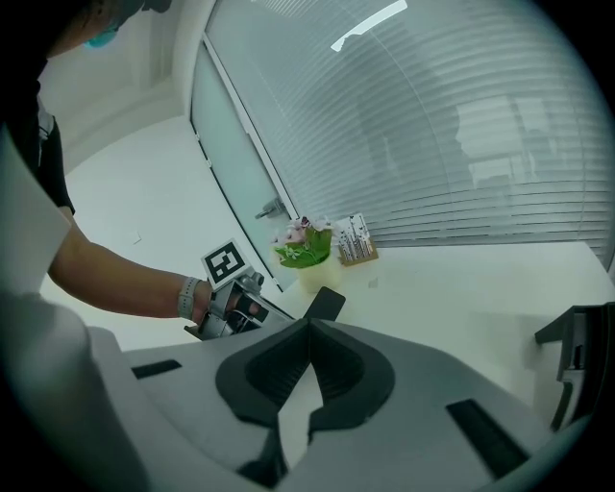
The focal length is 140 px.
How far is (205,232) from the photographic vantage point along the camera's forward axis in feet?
3.696

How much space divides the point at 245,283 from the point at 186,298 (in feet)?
0.357

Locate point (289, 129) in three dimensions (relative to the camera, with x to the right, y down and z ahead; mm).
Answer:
(-63, -388, 409)

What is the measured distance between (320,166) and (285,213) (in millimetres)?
292

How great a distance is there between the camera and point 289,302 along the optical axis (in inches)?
15.21

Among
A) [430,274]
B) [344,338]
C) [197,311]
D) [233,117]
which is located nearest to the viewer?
[344,338]

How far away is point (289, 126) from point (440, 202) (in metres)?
0.489

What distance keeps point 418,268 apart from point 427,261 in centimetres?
2.9

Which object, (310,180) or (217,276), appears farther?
(310,180)

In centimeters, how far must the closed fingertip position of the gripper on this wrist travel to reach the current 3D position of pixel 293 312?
26.7

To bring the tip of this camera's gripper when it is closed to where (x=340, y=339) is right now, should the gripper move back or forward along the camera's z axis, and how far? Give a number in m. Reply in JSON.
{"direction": "back", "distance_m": 0.034}

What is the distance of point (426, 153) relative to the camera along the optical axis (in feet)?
0.730

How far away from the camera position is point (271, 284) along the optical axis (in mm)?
1500

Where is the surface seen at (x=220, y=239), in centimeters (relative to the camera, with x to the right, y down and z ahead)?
(-80.3, -4.7, 120.7)

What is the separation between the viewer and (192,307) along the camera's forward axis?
193mm

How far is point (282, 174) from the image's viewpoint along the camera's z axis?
55.5cm

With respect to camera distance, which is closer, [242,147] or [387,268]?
[387,268]

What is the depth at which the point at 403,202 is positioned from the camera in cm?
31.5

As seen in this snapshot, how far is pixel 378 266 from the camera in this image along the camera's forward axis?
0.347m

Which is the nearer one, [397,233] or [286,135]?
[397,233]

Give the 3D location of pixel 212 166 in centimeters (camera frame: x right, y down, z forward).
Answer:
(-86.4, -70.8, 107.9)

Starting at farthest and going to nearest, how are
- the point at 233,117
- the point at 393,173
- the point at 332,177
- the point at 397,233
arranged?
1. the point at 233,117
2. the point at 332,177
3. the point at 397,233
4. the point at 393,173

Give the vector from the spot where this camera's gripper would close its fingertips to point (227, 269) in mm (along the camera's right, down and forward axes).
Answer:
(-117, -15, 97)

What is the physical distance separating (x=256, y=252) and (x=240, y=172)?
0.818m

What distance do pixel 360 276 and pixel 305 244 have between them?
161 millimetres

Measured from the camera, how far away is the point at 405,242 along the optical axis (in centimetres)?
36.1

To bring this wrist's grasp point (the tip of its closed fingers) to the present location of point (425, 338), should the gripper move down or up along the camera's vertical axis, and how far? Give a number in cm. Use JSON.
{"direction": "down", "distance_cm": 8.1}
